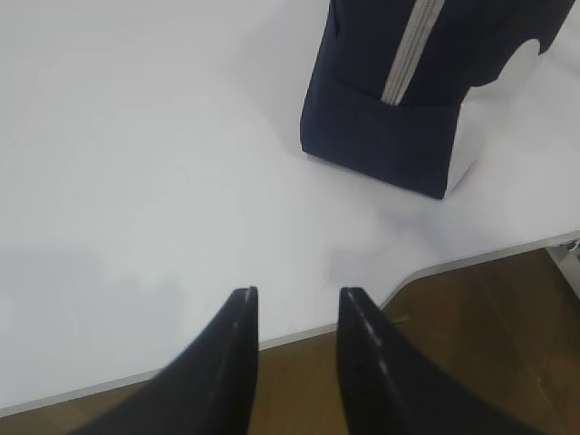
From where the picture was taken, point (531, 187) is about 39.9 centimetres away.
From where the picture was taken, point (575, 352) is about 110.9 centimetres away.
From where the picture was taken, point (84, 253) is about 36.9 centimetres away.
From where the picture was taken, point (200, 178) is about 41.4 centimetres away.
From where the picture was taken, point (237, 199) is about 39.8 centimetres away.
